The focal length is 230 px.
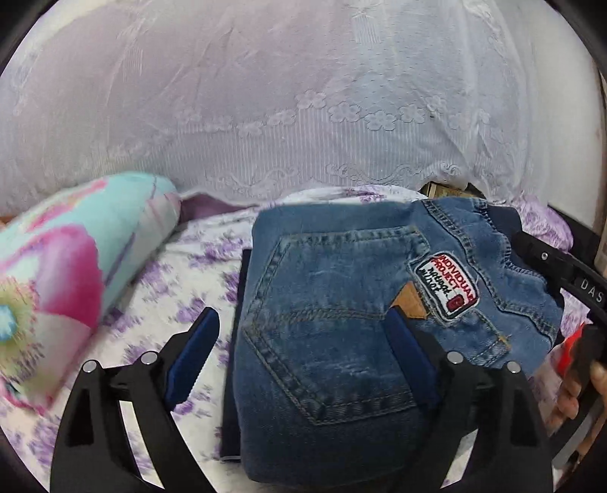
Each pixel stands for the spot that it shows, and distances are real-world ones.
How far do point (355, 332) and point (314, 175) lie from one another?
343 millimetres

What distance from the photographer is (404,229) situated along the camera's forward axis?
0.446ft

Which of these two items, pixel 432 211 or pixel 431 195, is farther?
pixel 431 195

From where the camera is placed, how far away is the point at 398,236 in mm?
134

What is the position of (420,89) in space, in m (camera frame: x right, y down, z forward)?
(0.214, -0.285, 0.304)

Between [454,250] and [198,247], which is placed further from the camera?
[198,247]

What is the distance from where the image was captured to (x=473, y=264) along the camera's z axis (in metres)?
0.104

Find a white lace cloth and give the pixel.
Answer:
[304,94]

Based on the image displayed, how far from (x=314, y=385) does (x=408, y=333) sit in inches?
1.67

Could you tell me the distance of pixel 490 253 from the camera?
4.14 inches

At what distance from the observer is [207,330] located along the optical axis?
9.5cm

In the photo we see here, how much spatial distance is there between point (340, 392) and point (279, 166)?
0.383 meters

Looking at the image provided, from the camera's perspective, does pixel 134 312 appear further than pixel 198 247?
No

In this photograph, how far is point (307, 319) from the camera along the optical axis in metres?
0.101

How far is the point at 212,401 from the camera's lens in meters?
0.157

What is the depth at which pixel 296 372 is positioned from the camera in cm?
8.4

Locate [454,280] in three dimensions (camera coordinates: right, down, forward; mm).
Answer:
(80, 16, 102)

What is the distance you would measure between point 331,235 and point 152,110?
1.434 ft
